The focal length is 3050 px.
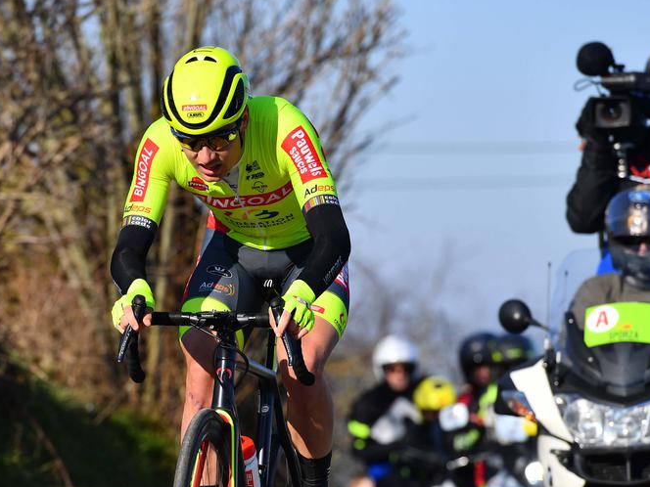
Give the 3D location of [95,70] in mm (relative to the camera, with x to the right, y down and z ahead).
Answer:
(-1802, -1357, 23954)

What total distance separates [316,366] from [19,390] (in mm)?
7070

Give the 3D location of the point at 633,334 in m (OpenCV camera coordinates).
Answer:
(1.33, 0.40, 13.22)

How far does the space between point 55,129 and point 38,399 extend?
6.66ft

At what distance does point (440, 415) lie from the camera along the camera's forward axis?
88.7ft

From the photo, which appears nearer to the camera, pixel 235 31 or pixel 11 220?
pixel 11 220

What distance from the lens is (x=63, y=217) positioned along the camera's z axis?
77.4 feet

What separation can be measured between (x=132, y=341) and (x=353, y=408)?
57.0 feet

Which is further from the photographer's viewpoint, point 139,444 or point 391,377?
point 391,377

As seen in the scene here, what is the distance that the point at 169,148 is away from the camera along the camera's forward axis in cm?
1190

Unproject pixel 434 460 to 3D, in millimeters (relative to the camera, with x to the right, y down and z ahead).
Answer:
(937, 1862, 26244)

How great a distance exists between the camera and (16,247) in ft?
71.5

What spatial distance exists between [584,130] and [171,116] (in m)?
4.97

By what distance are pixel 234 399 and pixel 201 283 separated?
1.29 m

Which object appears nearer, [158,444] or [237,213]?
[237,213]

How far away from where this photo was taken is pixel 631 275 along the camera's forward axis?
549 inches

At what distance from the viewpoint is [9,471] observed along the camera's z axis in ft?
56.0

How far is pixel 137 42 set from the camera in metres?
24.6

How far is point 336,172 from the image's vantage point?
25.9m

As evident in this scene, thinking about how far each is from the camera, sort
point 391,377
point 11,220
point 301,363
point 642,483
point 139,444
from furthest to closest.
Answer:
point 391,377, point 139,444, point 11,220, point 642,483, point 301,363

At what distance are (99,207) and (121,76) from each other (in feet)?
3.51

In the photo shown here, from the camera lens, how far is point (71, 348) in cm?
2270

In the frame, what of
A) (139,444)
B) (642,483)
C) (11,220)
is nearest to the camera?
(642,483)
